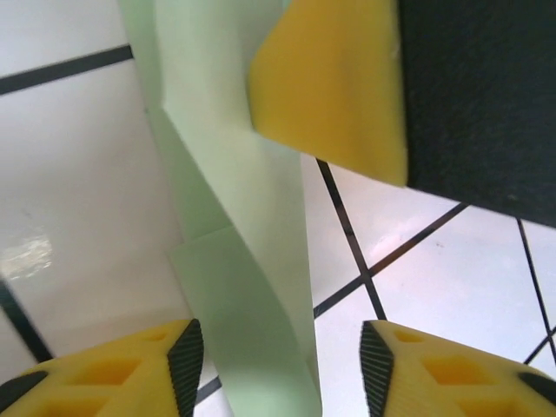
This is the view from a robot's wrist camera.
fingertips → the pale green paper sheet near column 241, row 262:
3 centimeters
